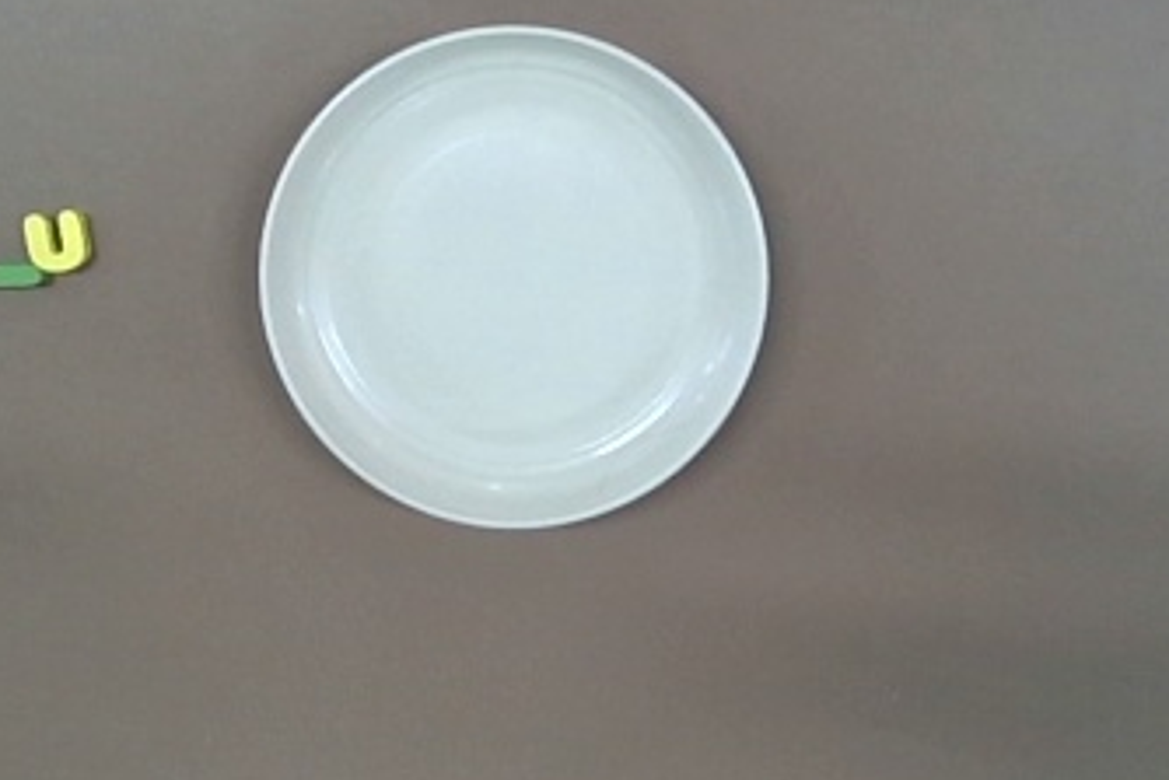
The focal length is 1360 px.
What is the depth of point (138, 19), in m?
0.538
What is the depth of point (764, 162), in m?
0.544
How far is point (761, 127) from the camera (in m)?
0.542
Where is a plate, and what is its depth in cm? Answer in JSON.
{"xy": [512, 253], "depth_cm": 55.1}
